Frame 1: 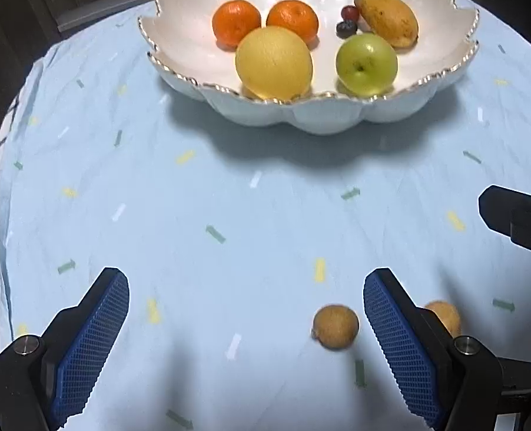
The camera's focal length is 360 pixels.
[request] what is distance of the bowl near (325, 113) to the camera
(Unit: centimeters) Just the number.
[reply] 19.2
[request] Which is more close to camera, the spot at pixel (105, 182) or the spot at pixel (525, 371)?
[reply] spot at pixel (525, 371)
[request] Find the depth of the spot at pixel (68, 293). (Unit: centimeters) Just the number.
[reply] 19.9
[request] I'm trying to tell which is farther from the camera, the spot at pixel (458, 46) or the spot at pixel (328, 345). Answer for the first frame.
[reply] spot at pixel (458, 46)
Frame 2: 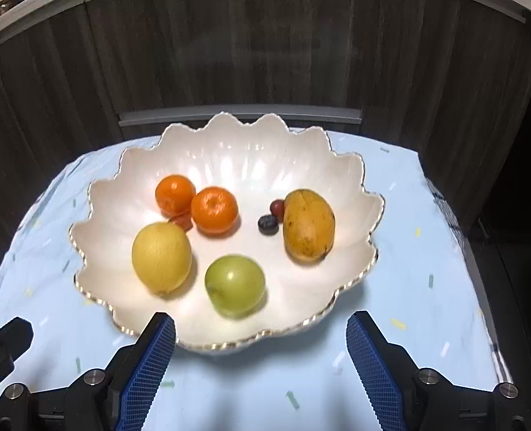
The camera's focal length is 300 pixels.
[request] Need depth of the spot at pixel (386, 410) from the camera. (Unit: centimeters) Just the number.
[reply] 7.0
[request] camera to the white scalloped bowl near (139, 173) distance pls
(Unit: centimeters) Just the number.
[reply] 32.0
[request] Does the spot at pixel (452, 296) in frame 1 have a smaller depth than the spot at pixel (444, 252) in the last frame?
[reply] yes
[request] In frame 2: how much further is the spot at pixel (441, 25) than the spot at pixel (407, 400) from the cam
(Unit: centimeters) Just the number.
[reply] 36.4
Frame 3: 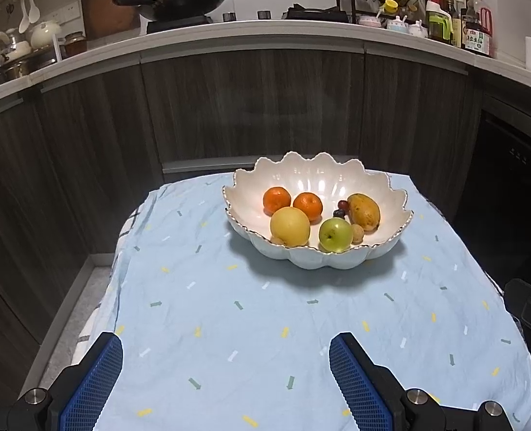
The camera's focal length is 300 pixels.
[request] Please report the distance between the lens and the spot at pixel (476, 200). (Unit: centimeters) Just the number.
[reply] 78.3
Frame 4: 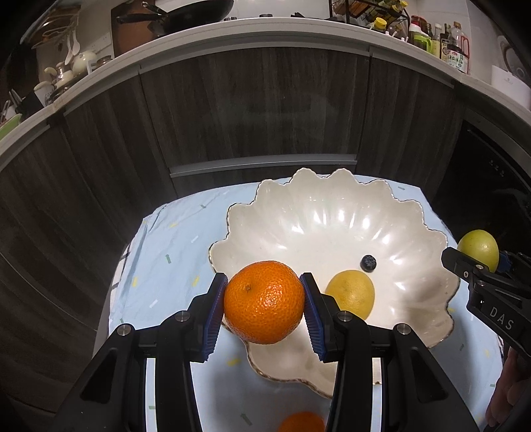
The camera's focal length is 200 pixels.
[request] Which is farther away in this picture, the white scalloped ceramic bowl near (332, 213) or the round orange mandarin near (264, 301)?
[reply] white scalloped ceramic bowl
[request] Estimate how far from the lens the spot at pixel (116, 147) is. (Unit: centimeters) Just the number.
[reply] 47.4
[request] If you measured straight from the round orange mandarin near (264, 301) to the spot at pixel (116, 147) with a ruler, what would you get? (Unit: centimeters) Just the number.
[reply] 65.4
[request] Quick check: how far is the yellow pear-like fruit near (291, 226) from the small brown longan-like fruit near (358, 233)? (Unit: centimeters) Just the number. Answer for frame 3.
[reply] 10.4
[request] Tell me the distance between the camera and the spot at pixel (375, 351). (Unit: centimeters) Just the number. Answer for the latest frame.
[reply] 5.9
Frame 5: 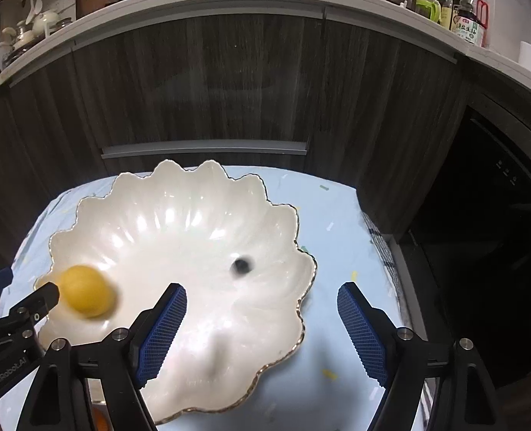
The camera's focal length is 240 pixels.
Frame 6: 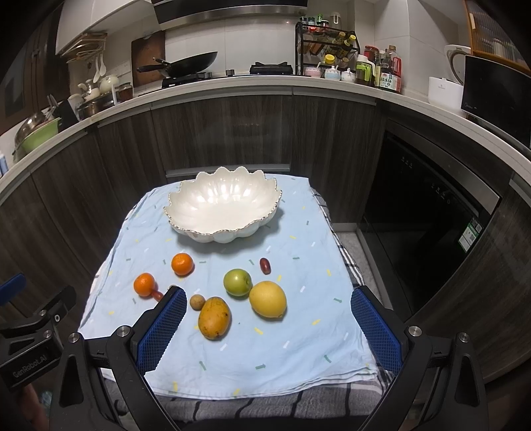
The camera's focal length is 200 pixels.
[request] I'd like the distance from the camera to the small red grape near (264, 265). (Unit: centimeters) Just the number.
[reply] 37.9
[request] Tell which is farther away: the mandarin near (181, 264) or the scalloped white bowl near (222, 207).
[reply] scalloped white bowl
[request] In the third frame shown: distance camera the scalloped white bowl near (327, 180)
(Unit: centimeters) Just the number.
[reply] 53.3
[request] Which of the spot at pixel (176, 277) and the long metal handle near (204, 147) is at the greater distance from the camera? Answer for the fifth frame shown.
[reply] long metal handle near (204, 147)
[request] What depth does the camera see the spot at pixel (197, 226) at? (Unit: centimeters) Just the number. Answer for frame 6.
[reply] 47.3
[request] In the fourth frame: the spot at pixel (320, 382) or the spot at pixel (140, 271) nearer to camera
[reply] spot at pixel (320, 382)
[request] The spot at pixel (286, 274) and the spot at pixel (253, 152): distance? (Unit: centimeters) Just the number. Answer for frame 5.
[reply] 41.4
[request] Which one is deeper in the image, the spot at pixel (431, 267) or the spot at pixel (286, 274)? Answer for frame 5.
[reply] spot at pixel (431, 267)
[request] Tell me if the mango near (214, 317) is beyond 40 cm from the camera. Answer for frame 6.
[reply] no
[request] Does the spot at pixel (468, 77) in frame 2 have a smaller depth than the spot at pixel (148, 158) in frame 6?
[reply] yes
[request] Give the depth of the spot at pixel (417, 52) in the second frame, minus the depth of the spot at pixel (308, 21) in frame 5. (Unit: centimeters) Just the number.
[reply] 13.8
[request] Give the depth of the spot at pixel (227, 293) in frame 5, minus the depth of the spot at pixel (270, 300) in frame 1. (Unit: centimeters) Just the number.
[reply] 3.6
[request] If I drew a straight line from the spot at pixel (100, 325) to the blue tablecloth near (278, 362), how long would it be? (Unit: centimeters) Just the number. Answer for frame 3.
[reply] 21.1
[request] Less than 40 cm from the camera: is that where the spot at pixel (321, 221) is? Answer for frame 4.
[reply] yes
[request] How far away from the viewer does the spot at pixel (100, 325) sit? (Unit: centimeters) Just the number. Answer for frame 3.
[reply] 29.7
